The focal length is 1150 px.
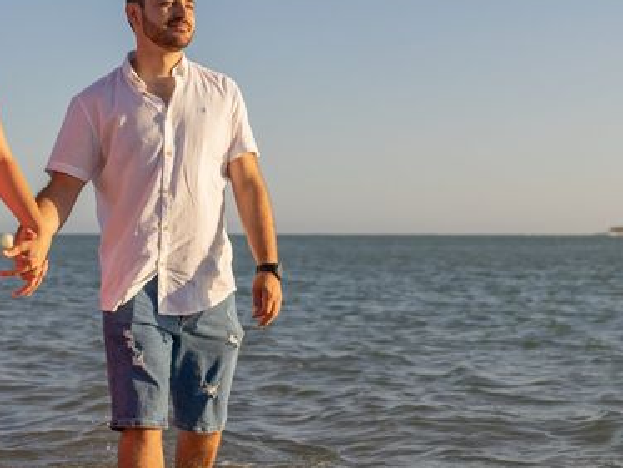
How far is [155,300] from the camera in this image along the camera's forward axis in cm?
438

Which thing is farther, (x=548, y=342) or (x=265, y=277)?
(x=548, y=342)

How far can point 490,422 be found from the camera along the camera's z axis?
7491 millimetres

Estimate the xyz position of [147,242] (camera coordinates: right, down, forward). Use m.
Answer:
(-0.62, 0.03, 4.39)

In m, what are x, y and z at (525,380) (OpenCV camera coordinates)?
(1.84, 1.26, 9.84)

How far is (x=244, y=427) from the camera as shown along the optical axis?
7528 millimetres

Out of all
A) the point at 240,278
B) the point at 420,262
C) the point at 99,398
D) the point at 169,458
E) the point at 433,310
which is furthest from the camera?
the point at 420,262

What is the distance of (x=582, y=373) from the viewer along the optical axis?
10.3 m

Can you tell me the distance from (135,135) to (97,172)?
0.82 feet

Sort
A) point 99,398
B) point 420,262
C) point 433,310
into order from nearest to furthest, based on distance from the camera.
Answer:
point 99,398
point 433,310
point 420,262

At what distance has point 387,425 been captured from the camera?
292 inches

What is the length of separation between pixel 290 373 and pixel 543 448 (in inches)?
159

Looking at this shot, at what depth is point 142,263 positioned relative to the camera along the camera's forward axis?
4.37 meters

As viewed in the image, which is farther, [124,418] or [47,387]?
[47,387]

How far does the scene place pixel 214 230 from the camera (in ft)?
14.8

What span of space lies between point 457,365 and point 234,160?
22.0 ft

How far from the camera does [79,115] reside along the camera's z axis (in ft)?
14.5

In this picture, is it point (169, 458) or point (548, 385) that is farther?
point (548, 385)

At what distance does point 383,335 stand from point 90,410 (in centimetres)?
679

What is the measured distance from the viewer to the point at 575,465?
6054 mm

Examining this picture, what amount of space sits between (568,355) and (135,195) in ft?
27.8

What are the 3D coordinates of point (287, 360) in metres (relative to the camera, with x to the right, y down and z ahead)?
(-0.24, 1.25, 11.41)

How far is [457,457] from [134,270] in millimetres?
2682
